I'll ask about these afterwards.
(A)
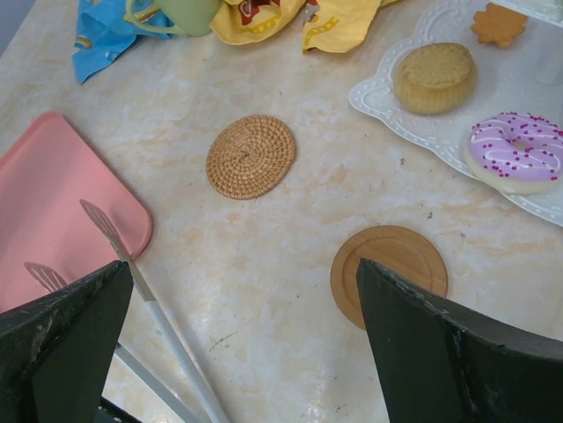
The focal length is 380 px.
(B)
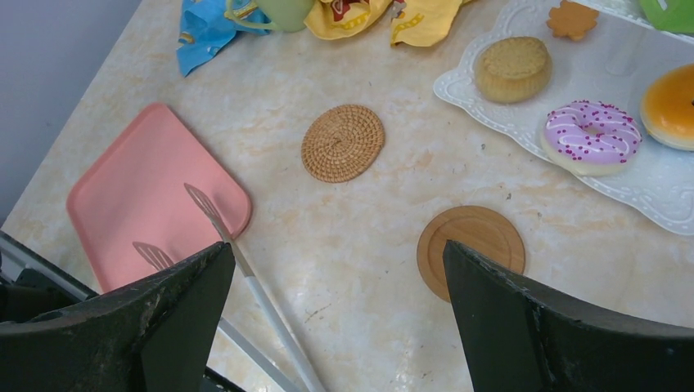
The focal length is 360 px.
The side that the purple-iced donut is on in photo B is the right.
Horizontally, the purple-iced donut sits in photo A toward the right.
